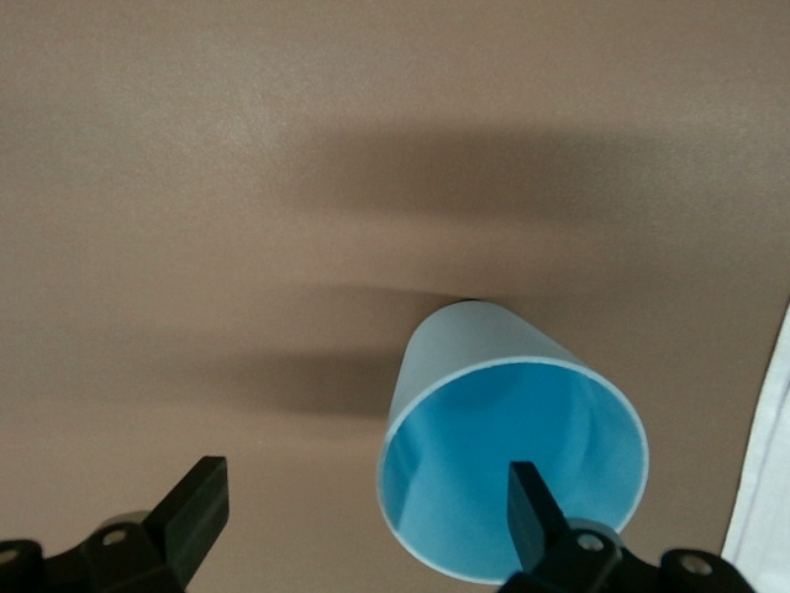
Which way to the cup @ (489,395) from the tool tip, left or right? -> right
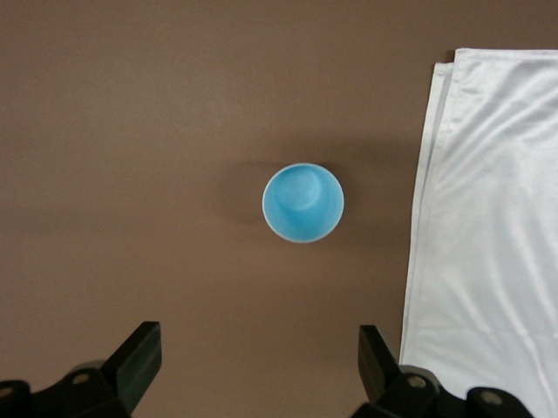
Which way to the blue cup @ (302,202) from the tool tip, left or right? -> right
